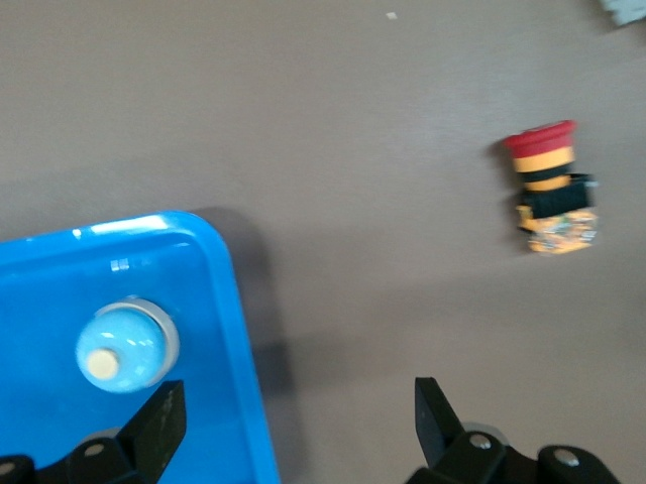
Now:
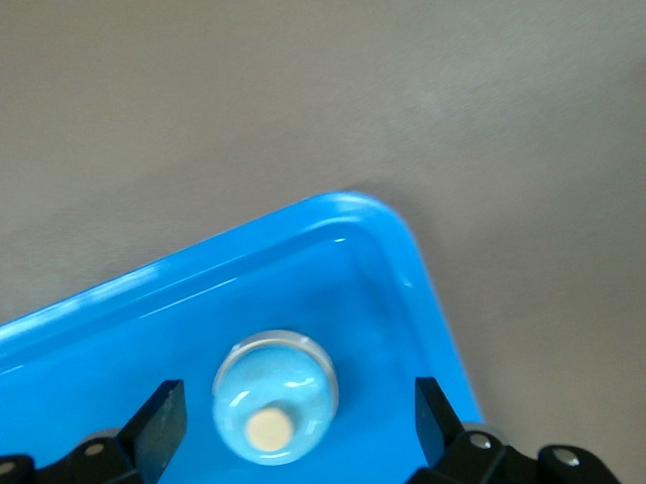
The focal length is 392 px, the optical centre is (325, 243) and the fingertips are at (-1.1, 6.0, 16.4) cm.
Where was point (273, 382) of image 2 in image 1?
[119, 334]
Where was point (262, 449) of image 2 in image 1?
[95, 375]
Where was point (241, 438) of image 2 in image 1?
[85, 364]
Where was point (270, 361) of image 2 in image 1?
[125, 320]
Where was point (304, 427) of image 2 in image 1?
[131, 369]
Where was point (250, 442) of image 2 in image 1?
[89, 368]
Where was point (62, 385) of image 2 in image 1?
out of view
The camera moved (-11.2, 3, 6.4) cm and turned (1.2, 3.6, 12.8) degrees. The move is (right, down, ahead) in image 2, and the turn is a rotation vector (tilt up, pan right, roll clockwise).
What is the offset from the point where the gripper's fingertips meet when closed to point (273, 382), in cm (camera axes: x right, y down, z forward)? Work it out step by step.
In image 1: (119, 334)
Lens distortion: small
Corrected for the turn = (119, 334) rotated by (-1.2, -3.6, -12.8) degrees = (113, 394)
Shift in x = 113 - 273 = -160 px
Pixels from centre = 113 - 325 = -212 px
Depth = (focal length * move right - pixels from centre * move ahead) / shift = (392 * (-11.2) - (-212) * 6.4) / (-160) = (-4390.4 - (-1356.8)) / (-160) = -3033.6 / (-160) = 19.0 cm
Right of the camera = (x - centre x) * depth / focal length = (273 - 325) * 19.0 / 392 = -2.5 cm
Down from the camera = (y - centre y) * depth / focal length = (382 - 243) * 19.0 / 392 = 6.7 cm
Offset = (right, down, depth) - fingertips = (-2.5, 6.7, 19.0) - (-1.1, 6.0, 16.4) = (-1.4, 0.7, 2.6) cm
If I closed now, would that point be between the fingertips? no
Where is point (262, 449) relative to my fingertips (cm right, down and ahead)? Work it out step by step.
In image 1: (95, 375)
Lens distortion: small
Corrected for the turn = (95, 375) rotated by (-1.2, -3.6, -12.8) degrees = (97, 442)
Shift in x = 97 - 262 = -165 px
Pixels from centre = 97 - 325 = -228 px
Depth = (focal length * move right - pixels from centre * move ahead) / shift = (392 * (-11.2) - (-228) * 6.4) / (-165) = (-4390.4 - (-1459.2)) / (-165) = -2931.2 / (-165) = 17.8 cm
Right of the camera = (x - centre x) * depth / focal length = (262 - 325) * 17.8 / 392 = -2.9 cm
Down from the camera = (y - centre y) * depth / focal length = (449 - 243) * 17.8 / 392 = 9.4 cm
Offset = (right, down, depth) - fingertips = (-2.9, 9.4, 17.8) - (-1.1, 6.0, 16.4) = (-1.8, 3.4, 1.4) cm
If I closed now, would that point be between the fingertips? no
